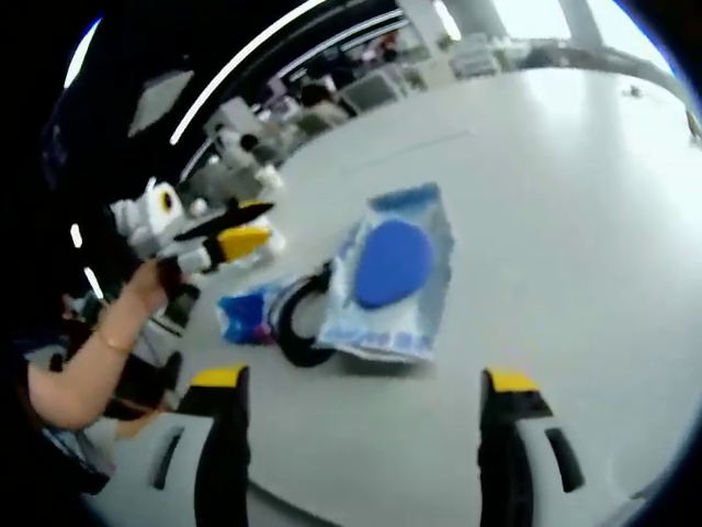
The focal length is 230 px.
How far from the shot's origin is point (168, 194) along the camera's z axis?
0.615ft

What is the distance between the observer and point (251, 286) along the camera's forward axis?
397 mm

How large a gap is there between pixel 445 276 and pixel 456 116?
45.3 centimetres

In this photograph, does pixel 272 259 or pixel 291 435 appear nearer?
pixel 291 435

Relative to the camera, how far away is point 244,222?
25.3cm

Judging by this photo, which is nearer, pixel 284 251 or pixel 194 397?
pixel 194 397

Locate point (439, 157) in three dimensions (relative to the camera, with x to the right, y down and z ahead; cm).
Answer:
(13.2, -18.5, 34.7)

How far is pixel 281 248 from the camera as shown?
416 millimetres

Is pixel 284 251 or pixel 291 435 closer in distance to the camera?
pixel 291 435

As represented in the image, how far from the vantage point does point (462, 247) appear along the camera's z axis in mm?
221

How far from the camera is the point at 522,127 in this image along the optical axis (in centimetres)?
29.0

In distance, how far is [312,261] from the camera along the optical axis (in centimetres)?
33.8

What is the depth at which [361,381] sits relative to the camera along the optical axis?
18.9 centimetres

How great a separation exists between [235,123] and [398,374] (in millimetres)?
4858

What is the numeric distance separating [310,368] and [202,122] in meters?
5.394

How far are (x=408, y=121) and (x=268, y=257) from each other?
50.6cm

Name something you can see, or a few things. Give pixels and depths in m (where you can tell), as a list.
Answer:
- white table (570, 220)
- black ring-shaped roll (287, 329)
- smaller blue packet (244, 316): 0.322 m

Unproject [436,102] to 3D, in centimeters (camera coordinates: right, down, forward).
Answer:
(23.2, -50.9, 56.2)
